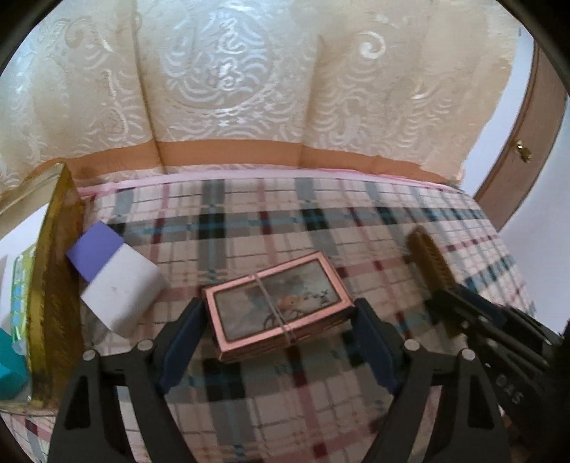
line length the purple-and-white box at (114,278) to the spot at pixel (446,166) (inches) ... 17.2
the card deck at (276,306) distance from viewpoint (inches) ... 4.1
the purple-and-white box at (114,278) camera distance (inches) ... 3.8
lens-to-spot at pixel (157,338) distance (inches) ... 2.9
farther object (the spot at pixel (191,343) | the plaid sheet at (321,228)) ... plaid sheet at (321,228)
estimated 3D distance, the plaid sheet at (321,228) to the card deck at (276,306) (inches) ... 3.7
